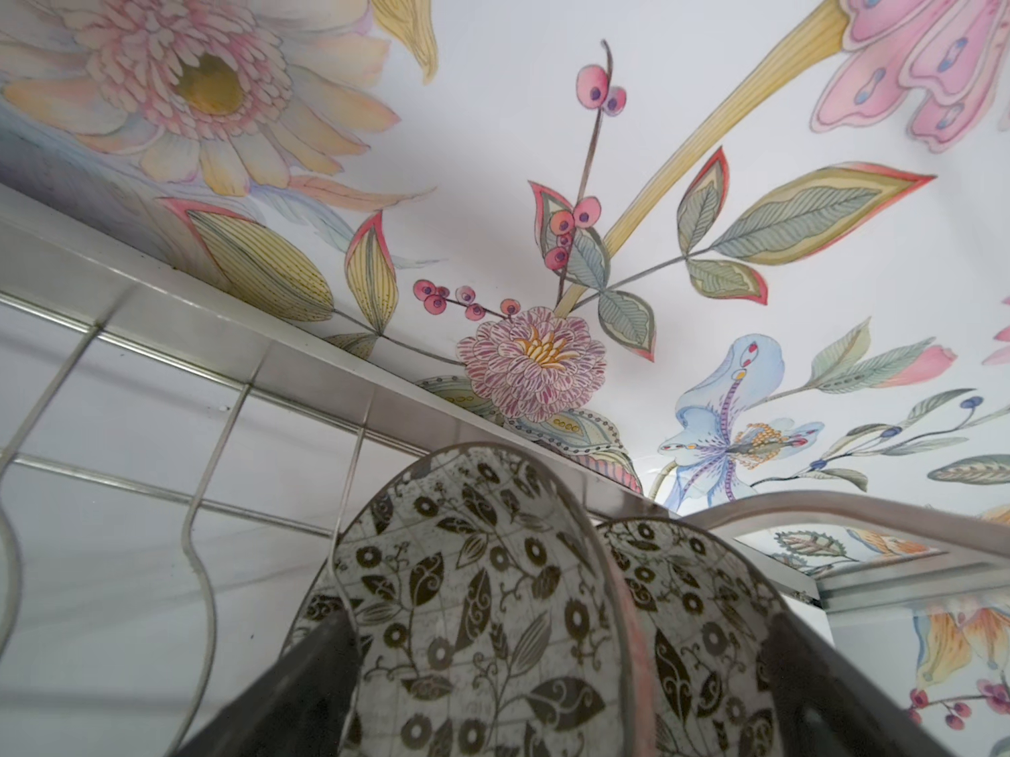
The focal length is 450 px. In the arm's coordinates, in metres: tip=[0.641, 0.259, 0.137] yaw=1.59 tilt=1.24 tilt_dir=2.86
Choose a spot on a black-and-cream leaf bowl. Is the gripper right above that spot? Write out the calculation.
Black-and-cream leaf bowl: pixel (481, 613)
Spot straight below the gripper: (553, 636)
Offset right in the picture ≈ 0.020 m, ignoring height (the point only appears left of the landing spot because of the viewpoint)
Offset up in the picture ≈ 0.018 m
Picture right, in the arm's axes = (cos(yaw), sin(yaw)) = (cos(1.59), sin(1.59)) = (-0.019, 1.000)
Picture up, in the arm's axes = (-sin(yaw), cos(yaw)) = (-1.000, -0.019)
Move = offset right × picture right + offset up × picture up = 0.020 × (-0.019, 1.000) + 0.018 × (-1.000, -0.019) = (-0.018, 0.020) m
Goal = tip + move = (0.641, 0.259) + (-0.018, 0.020) = (0.623, 0.279) m
Distance to move = √((-0.018)² + 0.020²) = 0.027 m
Lined up (within 0.02 m)? 0.027 ≥ 0.02, so no
